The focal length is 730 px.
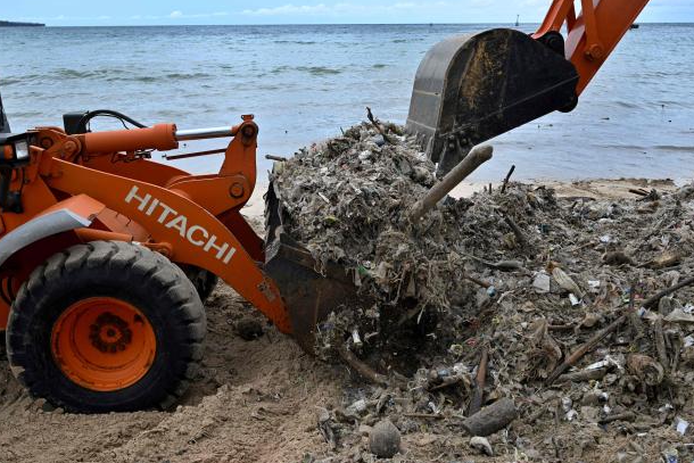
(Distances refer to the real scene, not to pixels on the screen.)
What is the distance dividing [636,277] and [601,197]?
4.61 metres

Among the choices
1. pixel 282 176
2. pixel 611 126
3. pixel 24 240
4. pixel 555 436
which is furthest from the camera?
pixel 611 126

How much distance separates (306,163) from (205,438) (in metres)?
1.99

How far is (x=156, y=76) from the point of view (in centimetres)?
2525

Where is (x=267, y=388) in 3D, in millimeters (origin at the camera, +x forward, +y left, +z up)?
(4200, 452, -897)

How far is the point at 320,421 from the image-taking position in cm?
366

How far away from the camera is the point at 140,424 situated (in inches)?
151

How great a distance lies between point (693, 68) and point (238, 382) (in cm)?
3374

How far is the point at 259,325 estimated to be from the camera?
16.8 ft

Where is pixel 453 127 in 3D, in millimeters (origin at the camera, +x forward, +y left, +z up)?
(5208, -756, 735)

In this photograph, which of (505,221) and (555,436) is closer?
(555,436)

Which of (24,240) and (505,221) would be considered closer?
(24,240)

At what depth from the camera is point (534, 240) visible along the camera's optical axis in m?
5.43

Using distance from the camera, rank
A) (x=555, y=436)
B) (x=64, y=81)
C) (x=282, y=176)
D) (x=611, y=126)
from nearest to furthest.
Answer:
(x=555, y=436), (x=282, y=176), (x=611, y=126), (x=64, y=81)

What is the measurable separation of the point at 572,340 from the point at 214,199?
2.32 metres

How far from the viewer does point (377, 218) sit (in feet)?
13.4

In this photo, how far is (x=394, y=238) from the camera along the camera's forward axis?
13.2ft

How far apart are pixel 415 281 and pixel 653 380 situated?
127 cm

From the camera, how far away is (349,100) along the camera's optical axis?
19.2 meters

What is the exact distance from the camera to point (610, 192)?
927cm

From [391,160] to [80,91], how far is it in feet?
59.6

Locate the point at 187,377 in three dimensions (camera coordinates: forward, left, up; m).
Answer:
(4.01, 0.87, -0.79)

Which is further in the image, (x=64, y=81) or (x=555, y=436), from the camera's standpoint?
(x=64, y=81)
